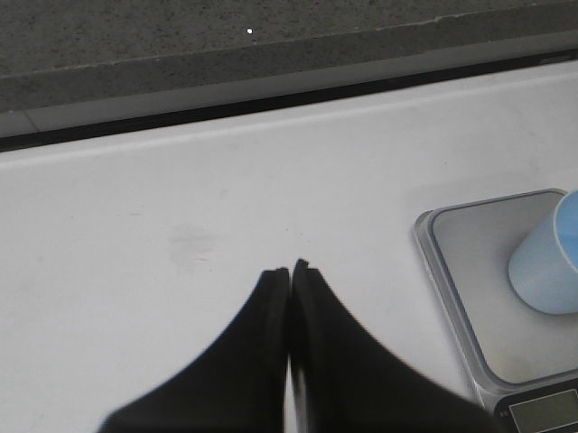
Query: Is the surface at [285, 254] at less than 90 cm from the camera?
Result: yes
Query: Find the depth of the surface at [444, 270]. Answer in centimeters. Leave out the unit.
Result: 34.9
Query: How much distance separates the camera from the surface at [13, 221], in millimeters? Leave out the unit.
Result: 388
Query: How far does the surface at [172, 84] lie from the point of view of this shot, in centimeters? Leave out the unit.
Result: 38.5
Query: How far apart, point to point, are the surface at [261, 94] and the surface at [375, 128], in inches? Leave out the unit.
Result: 4.8
